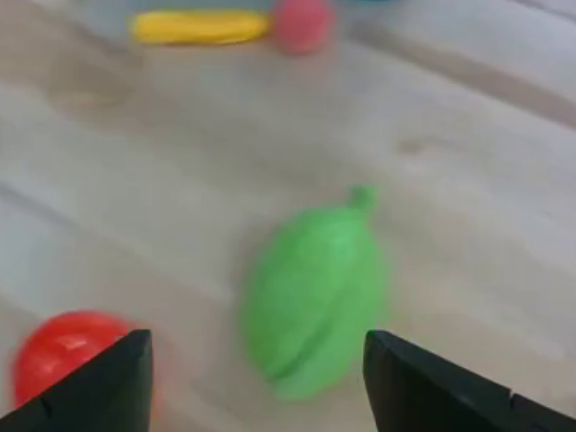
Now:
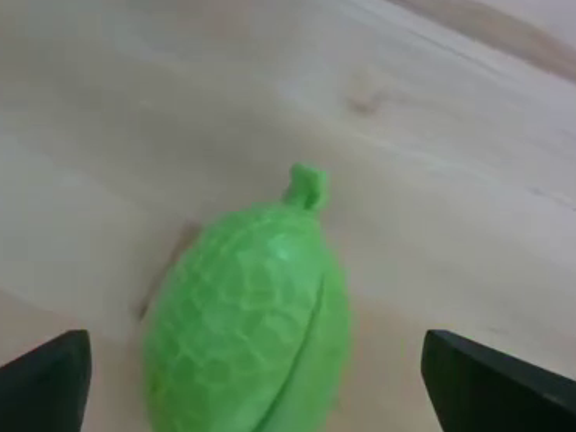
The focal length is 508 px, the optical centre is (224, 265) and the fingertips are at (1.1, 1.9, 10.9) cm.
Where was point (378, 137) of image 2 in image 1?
[421, 170]
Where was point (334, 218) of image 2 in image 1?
[383, 225]
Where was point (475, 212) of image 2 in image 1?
[494, 225]
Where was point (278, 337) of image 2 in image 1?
[321, 298]
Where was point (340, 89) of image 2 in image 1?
[394, 137]
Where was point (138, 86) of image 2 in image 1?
[248, 131]
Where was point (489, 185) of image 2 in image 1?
[507, 206]
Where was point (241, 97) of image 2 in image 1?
[319, 140]
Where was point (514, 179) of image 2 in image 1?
[527, 203]
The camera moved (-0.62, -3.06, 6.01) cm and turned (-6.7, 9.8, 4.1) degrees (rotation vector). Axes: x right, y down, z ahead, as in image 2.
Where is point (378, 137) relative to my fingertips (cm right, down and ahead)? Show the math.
Same point in image 1: (421, 170)
Lens distortion: small
With the camera's turn undone = (421, 170) rotated by (6.7, -9.8, -4.1) degrees = (322, 102)
Shift in x = 322 − 378 = -56 px
Pixels from centre = 322 − 224 = 98 px
Depth = (focal length × move right − pixels from centre × move ahead) ÷ shift = (508 × (-0.62) − 98 × 6.01) ÷ (-56) = (-314.96 − 588.98) ÷ (-56) = -903.94 ÷ (-56) = 16.1 cm
Right of the camera = (x − centre x) × depth ÷ focal length = (378 − 224) × 16.1 ÷ 508 = 4.9 cm
Down from the camera = (y − centre y) × depth ÷ focal length = (137 − 265) × 16.1 ÷ 508 = -4.1 cm
From the fingertips = (right, down, depth) − fingertips = (4.9, -4.1, 16.1) − (1.1, 1.9, 10.9) = (3.8, -6.0, 5.2) cm
Is that point where the fingertips would close? no
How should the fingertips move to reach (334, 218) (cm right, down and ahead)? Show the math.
Same point in image 1: (383, 225)
Lens distortion: small
With the camera's turn undone = (383, 225) rotated by (6.7, -9.8, -4.1) degrees = (288, 159)
Shift in y = 159 − 218 = -59 px
Pixels from centre = 159 − 265 = -106 px
Depth = (focal length × move down − pixels from centre × move ahead) ÷ shift = (508 × (-3.06) − (-106) × 6.01) ÷ (-59) = (-1554.48 − (-637.06)) ÷ (-59) = -917.42 ÷ (-59) = 15.5 cm
Right of the camera = (x − centre x) × depth ÷ focal length = (334 − 224) × 15.5 ÷ 508 = 3.4 cm
Down from the camera = (y − centre y) × depth ÷ focal length = (218 − 265) × 15.5 ÷ 508 = -1.4 cm
From the fingertips = (right, down, depth) − fingertips = (3.4, -1.4, 15.5) − (1.1, 1.9, 10.9) = (2.3, -3.3, 4.6) cm
Is that point where the fingertips would close? no
